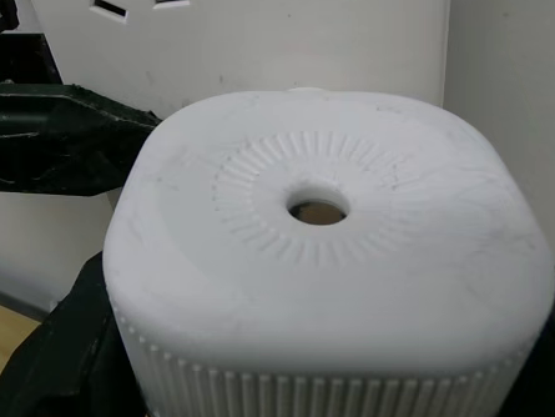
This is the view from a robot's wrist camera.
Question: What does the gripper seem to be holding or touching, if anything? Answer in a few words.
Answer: The white plastic object with ribbed sides

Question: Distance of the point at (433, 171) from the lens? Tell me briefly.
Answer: The depth is 7.1 centimeters.

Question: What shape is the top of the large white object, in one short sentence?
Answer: It is a square with rounded corners.

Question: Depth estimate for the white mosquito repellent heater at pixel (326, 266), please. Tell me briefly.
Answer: It's 6.0 centimeters away.

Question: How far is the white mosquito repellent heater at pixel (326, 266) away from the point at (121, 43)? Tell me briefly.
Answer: 7.2 centimeters

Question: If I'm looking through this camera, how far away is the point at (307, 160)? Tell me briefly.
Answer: Roughly 7.3 centimeters.

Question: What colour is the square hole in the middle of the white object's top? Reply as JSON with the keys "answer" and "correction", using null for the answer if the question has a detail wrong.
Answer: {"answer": null, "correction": "The hole in the middle of the top is round, not square."}

